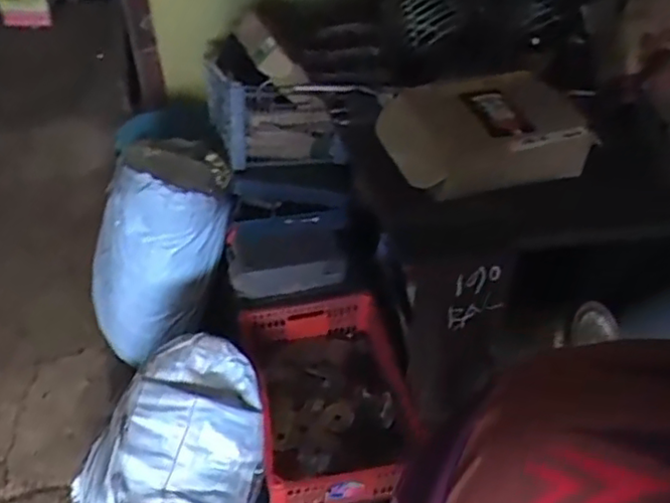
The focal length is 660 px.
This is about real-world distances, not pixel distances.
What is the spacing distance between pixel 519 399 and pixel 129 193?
1.30m

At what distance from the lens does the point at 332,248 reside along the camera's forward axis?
1510 millimetres

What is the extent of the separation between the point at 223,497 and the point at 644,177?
903mm

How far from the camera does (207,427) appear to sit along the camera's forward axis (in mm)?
1234

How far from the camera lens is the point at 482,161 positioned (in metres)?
1.01

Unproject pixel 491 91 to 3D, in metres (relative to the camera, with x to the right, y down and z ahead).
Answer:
(0.259, -0.265, 1.098)

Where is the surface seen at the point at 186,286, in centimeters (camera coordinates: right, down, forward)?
(-34.3, 8.0, 153.3)

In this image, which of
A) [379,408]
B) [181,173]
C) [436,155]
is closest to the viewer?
[436,155]

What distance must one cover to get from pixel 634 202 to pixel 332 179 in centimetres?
70.0

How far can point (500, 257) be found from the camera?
1024 millimetres

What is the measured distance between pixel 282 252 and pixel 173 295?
0.908 feet

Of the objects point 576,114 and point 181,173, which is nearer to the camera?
point 576,114

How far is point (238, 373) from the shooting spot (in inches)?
52.24

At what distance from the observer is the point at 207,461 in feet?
4.06

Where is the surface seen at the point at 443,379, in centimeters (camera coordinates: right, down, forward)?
(21.5, 25.5, 131.8)

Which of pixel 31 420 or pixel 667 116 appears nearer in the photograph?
pixel 667 116

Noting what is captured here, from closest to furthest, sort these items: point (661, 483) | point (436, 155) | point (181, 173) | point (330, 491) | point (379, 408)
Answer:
point (661, 483)
point (436, 155)
point (330, 491)
point (379, 408)
point (181, 173)

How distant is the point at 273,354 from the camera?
5.133 feet

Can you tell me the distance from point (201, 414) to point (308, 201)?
542 mm

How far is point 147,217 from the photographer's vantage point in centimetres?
139.4

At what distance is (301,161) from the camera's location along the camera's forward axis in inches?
59.07

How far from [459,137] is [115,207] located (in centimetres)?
83.9

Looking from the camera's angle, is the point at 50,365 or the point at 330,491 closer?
the point at 330,491
